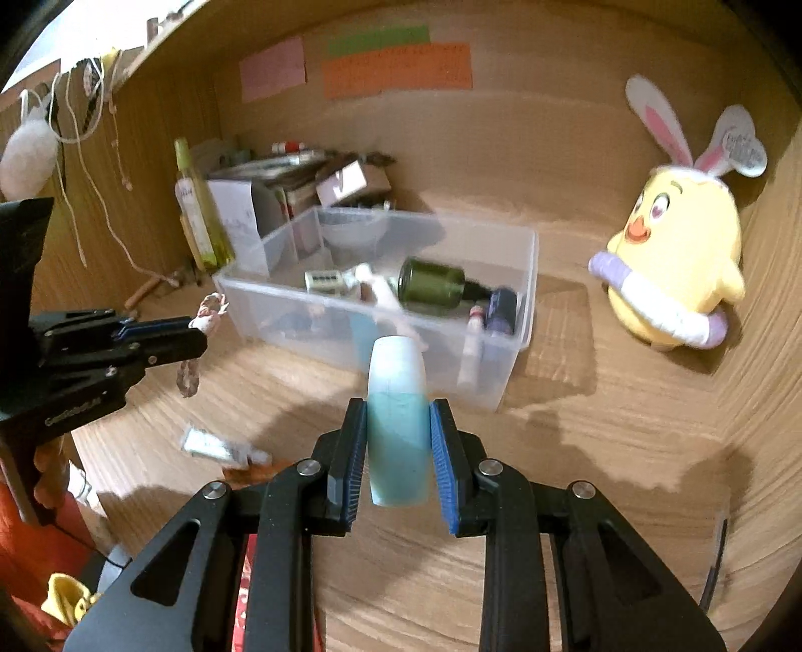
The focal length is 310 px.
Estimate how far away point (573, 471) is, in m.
0.165
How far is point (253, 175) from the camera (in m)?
0.323
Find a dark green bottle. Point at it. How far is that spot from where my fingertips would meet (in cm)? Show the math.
Where the fingertips would meet: pixel (397, 417), depth ≈ 12.9 cm
Dark green bottle: pixel (424, 281), depth ≈ 26.2 cm
Forward = object depth - fingertip depth = 26.2 - 12.9 = 13.3 cm
Right of the fingertips ≈ 2.4 cm
Down from the fingertips ≈ -8.0 cm
Total distance = √(forward² + right² + down²) = √(13.3² + 2.4² + (-8.0)²) = 15.7 cm
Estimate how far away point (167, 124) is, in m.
0.330
